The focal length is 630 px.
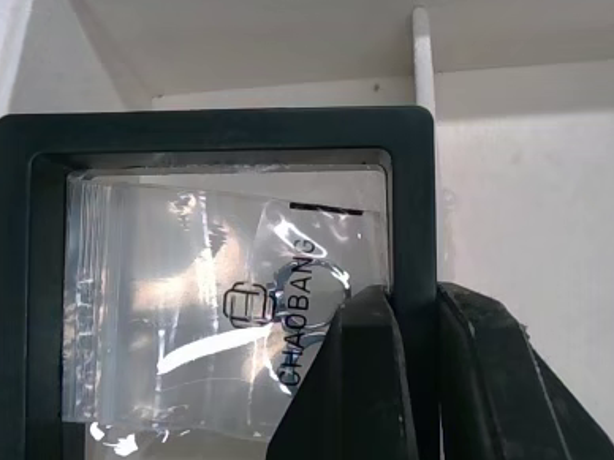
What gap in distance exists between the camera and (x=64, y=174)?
107 millimetres

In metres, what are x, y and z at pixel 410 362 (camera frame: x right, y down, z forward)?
(0.015, 0.019, 0.090)

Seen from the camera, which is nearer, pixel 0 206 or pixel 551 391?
pixel 551 391

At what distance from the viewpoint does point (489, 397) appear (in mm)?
65

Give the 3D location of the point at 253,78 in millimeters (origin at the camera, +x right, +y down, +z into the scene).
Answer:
(-14, -40, 166)

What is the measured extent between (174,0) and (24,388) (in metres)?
0.09

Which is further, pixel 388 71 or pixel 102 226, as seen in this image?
pixel 388 71

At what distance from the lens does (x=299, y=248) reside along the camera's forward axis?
0.342ft

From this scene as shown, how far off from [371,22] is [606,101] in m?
0.06

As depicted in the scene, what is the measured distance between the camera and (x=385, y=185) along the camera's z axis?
4.12 inches

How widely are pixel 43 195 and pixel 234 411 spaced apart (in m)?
0.05

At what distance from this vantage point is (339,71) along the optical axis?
0.530 feet

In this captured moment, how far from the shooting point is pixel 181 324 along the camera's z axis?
10.3cm

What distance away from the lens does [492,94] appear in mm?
156

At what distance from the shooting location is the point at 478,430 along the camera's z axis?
0.209 ft

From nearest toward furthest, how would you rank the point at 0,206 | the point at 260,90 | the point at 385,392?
1. the point at 385,392
2. the point at 0,206
3. the point at 260,90

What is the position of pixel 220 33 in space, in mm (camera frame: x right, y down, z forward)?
(-21, -48, 154)

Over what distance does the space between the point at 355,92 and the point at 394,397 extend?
4.43 inches

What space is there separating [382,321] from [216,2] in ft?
0.32

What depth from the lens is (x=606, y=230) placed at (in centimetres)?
13.7

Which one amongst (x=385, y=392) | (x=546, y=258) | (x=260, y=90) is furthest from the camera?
(x=260, y=90)

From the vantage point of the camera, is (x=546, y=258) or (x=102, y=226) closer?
(x=102, y=226)

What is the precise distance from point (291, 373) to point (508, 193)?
0.07 meters
